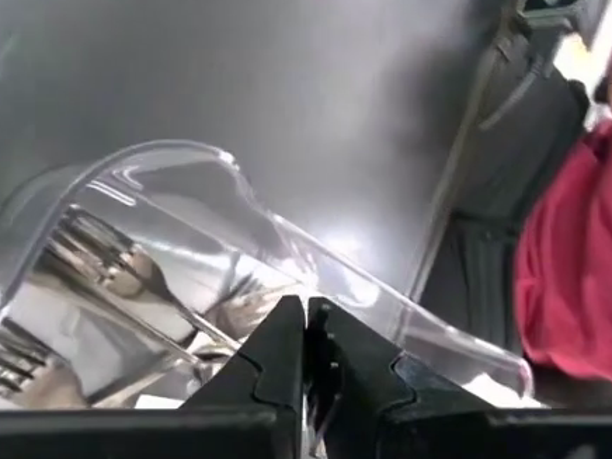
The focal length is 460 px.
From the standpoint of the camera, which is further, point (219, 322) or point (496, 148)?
point (496, 148)

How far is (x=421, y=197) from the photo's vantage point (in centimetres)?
34.5

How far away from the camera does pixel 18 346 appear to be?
0.544ft

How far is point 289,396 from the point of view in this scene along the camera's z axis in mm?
61

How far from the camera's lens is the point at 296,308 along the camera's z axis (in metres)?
0.097

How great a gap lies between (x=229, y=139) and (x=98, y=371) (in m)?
0.124

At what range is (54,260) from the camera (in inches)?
6.75

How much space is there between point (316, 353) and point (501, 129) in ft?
1.192

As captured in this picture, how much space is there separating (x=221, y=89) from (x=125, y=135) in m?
0.053

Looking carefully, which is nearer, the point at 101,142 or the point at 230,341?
the point at 101,142

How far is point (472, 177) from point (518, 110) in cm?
8.3

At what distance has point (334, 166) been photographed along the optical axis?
27.9cm

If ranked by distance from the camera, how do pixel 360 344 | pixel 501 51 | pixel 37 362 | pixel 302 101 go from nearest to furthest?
1. pixel 360 344
2. pixel 37 362
3. pixel 302 101
4. pixel 501 51

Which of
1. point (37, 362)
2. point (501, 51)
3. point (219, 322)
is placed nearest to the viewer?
point (37, 362)

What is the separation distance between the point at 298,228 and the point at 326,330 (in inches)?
7.16

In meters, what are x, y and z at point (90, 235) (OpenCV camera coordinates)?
(-0.090, 0.002, 0.181)

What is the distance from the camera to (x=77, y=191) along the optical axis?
177mm

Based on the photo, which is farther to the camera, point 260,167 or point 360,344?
point 260,167

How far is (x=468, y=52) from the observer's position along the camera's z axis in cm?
35.1

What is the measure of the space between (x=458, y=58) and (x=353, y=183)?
13.6 centimetres

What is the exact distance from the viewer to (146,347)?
0.202 metres

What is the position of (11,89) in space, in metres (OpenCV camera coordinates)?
(-0.109, -0.052, 0.158)

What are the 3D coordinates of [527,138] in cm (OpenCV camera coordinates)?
(19.6, -8.1, 42.7)
